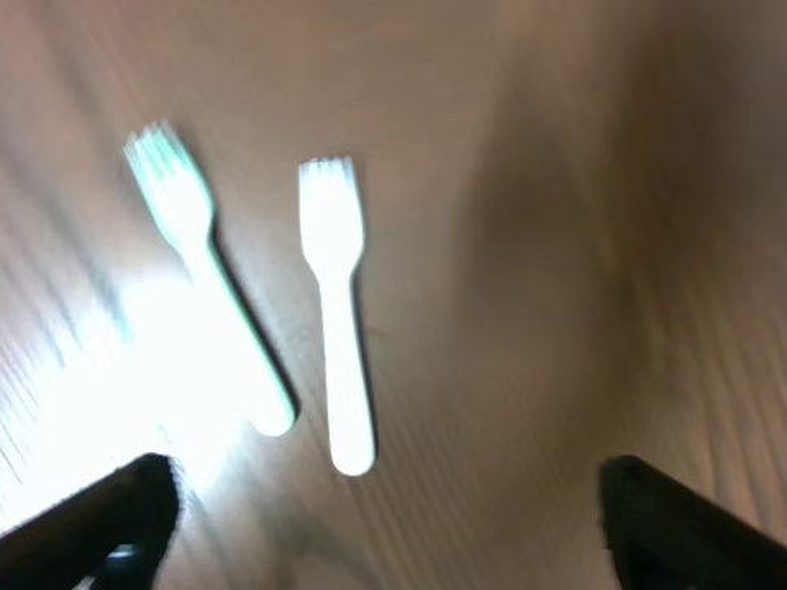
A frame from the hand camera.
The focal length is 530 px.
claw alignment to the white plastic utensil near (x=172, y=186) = Left 101 millimeters, up 7 millimeters
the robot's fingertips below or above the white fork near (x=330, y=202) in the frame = Below
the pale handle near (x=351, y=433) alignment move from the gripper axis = Left 16 millimeters, down 114 millimeters
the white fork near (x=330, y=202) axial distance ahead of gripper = 183 millimeters
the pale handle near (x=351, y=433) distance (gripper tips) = 186 millimeters
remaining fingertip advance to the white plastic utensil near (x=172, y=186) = 182 millimeters
